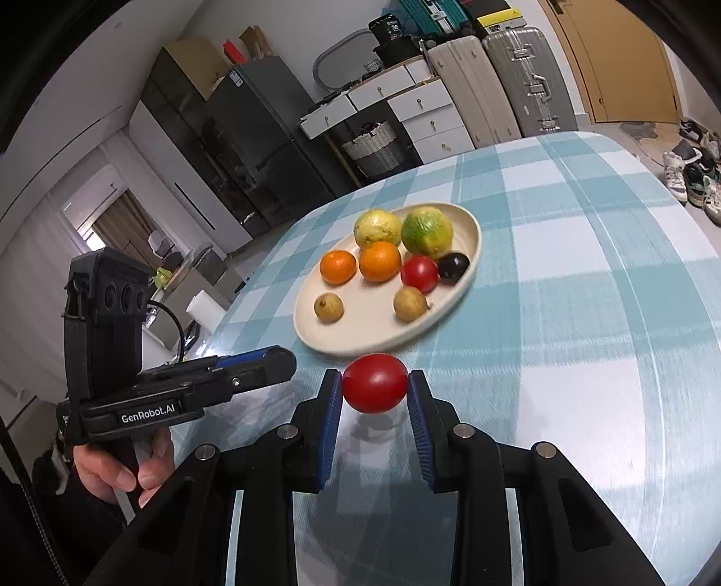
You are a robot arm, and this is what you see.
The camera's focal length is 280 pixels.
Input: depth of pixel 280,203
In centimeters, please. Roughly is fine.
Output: 229 cm
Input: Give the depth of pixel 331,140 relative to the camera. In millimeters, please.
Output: 1699 mm
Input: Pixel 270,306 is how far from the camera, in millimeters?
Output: 389 mm
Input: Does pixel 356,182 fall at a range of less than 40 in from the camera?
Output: nope
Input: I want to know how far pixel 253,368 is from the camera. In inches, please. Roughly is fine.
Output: 6 in
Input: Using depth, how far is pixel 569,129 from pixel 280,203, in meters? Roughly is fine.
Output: 2.33 m
